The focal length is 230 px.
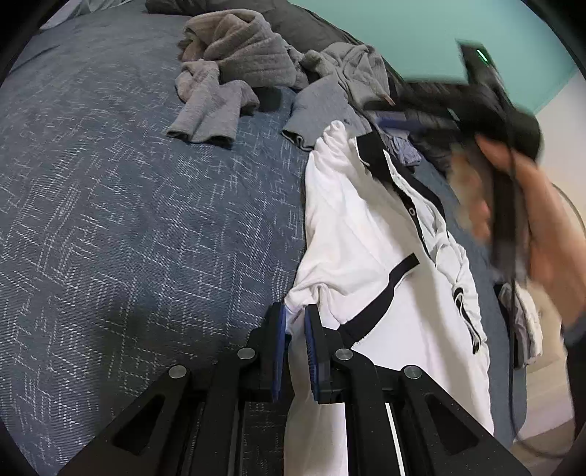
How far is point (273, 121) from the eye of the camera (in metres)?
0.226

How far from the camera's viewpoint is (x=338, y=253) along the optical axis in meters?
0.152

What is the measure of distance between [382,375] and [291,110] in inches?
11.75

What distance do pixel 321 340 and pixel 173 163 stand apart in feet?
0.442

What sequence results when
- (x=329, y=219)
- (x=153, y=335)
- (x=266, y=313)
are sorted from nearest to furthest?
(x=153, y=335) < (x=266, y=313) < (x=329, y=219)

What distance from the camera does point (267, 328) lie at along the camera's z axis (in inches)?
3.79

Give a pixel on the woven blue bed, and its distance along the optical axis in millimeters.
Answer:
(128,204), 96 millimeters

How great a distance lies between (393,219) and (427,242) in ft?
0.350

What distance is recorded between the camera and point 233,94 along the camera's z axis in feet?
0.535

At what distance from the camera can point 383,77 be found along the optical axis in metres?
0.511

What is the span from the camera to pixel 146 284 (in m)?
0.087

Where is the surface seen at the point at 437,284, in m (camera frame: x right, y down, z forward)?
(0.189, 0.046, 0.252)

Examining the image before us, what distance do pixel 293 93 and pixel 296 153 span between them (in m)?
0.183

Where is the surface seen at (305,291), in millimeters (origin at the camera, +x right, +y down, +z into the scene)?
(7, 25, 131)

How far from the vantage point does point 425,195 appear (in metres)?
0.393

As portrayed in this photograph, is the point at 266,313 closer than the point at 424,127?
Yes

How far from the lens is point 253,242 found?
134 millimetres

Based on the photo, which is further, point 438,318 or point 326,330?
point 438,318
